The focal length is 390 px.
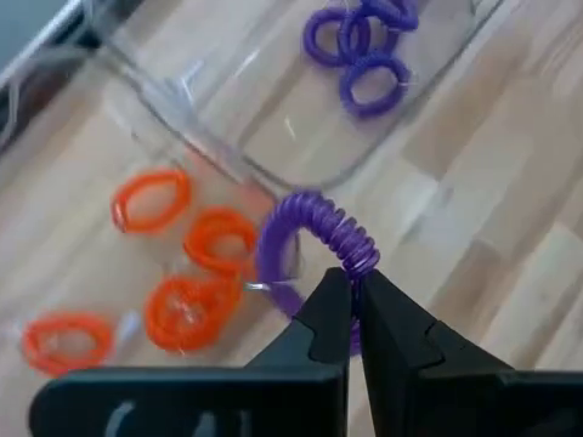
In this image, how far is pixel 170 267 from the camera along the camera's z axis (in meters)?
0.29

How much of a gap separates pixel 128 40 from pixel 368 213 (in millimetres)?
238

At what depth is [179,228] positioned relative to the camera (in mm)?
299

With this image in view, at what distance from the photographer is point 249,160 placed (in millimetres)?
308

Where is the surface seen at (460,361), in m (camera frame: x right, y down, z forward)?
(0.026, 0.022, 0.058)

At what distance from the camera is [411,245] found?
0.29m

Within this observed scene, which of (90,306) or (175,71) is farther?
(175,71)

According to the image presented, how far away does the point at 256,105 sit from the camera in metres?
0.32

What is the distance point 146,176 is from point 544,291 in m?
0.31

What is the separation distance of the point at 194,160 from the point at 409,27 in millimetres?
192

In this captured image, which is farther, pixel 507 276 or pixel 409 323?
pixel 507 276

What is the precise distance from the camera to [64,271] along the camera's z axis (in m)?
0.30

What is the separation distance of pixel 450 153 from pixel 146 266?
9.73 inches

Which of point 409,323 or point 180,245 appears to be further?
point 180,245

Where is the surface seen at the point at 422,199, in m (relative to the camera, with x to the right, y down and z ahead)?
(0.101, -0.015, 0.297)

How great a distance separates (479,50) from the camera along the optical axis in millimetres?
318

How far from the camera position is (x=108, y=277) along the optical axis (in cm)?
29.6
